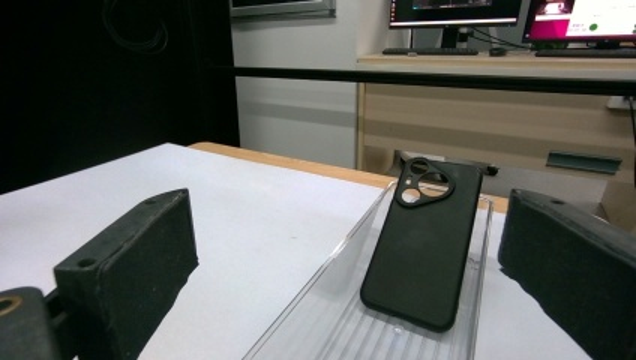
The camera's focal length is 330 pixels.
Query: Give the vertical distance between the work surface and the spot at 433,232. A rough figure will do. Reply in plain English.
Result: Its height is 6 centimetres.
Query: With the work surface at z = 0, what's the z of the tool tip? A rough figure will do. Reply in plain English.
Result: The drop is 16 centimetres.
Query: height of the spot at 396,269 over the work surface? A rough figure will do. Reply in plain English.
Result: It's 3 centimetres up.
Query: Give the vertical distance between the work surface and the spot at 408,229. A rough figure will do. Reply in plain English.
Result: Its height is 5 centimetres.
